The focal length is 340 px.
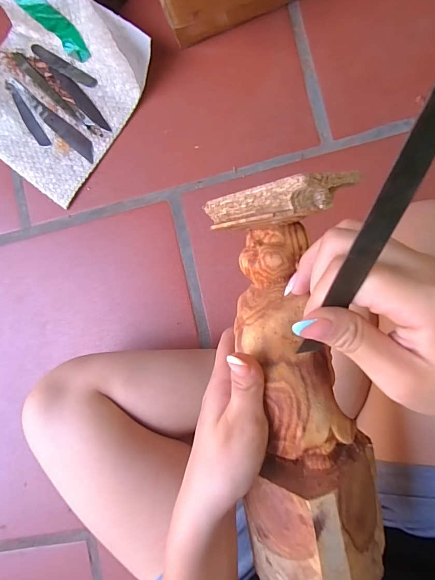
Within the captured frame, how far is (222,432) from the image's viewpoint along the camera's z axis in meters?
0.213

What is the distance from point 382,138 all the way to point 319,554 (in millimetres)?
530

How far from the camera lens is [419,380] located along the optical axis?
15.0cm

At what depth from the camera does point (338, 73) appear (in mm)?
525

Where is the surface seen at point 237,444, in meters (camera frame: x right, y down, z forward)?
(0.013, 0.095, 0.210)

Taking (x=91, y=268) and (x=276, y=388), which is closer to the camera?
(x=276, y=388)

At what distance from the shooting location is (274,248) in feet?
0.703

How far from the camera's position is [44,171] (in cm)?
59.8

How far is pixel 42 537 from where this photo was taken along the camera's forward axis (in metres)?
0.579

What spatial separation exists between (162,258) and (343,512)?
0.426 metres

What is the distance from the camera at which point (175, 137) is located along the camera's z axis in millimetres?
567

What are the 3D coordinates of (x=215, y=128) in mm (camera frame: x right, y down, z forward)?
(-2, -260, 557)

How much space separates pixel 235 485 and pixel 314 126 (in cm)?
51.4

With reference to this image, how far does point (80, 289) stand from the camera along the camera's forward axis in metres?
0.584

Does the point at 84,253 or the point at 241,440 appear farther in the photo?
the point at 84,253

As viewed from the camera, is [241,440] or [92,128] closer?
[241,440]

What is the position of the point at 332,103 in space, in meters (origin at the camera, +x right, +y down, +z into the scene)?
(0.177, -0.286, 0.526)

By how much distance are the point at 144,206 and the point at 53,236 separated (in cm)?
16.8

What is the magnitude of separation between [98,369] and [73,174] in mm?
346

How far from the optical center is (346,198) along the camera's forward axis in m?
0.508

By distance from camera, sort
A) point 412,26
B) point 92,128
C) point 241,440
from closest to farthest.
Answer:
point 241,440 < point 412,26 < point 92,128

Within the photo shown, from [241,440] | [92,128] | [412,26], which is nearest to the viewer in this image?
[241,440]

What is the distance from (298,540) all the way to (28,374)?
1.724ft
